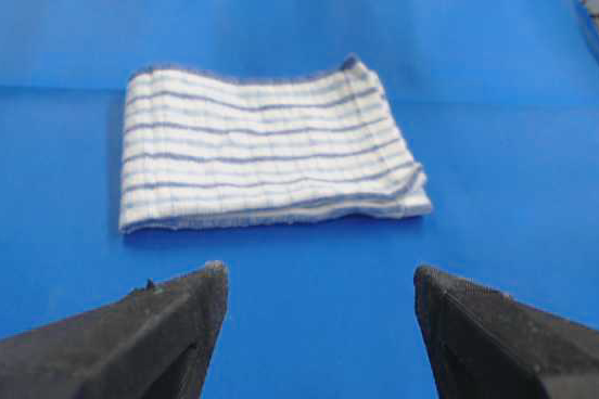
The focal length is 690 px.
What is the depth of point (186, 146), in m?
0.443
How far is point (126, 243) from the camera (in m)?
0.405
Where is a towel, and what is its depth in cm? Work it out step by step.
Pixel: (224, 152)
Opposite edges: (123, 150), (400, 135)
Apparent size = sqrt((400 - 123)^2 + (150 - 135)^2) = 277 px
Physical size: about 18.5 cm
Depth = focal length * physical size / apparent size = 690 * 18.5 / 277 = 46.1 cm
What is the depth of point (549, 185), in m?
0.482
